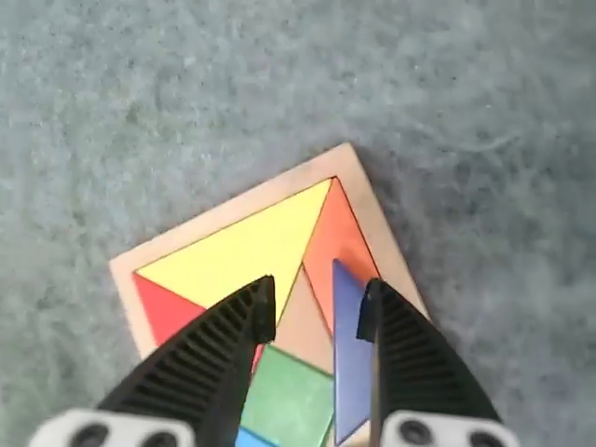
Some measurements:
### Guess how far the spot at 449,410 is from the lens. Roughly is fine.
8 centimeters

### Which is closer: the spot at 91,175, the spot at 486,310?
the spot at 486,310

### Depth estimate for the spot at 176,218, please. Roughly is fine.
19 centimeters

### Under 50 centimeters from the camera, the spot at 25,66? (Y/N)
Y

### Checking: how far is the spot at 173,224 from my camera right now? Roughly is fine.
19 centimeters

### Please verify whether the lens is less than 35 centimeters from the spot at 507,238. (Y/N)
Y

